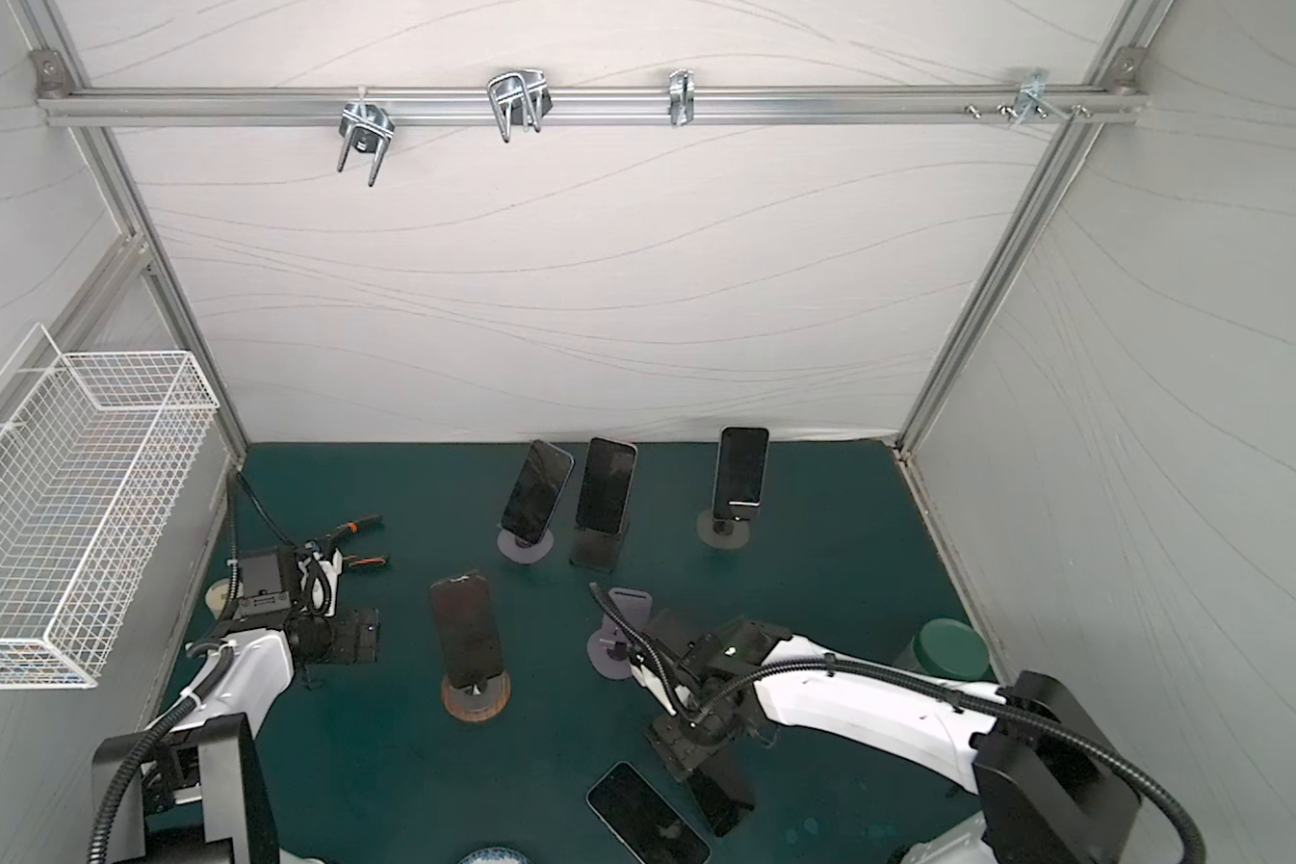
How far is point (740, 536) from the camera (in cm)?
112.3
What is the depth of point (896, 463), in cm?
124.6
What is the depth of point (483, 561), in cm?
109.1
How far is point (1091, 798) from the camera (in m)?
0.462
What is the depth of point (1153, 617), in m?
0.784
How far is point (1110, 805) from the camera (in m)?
0.460
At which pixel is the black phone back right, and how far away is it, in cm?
(738, 442), 103.4 cm
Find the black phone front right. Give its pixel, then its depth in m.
(619, 795), 0.849 m
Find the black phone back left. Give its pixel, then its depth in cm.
(544, 477), 101.1 cm
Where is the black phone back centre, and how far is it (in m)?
(606, 492), 1.033 m
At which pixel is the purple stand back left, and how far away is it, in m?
(516, 549), 1.106 m
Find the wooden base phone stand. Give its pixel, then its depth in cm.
(482, 702), 93.0 cm
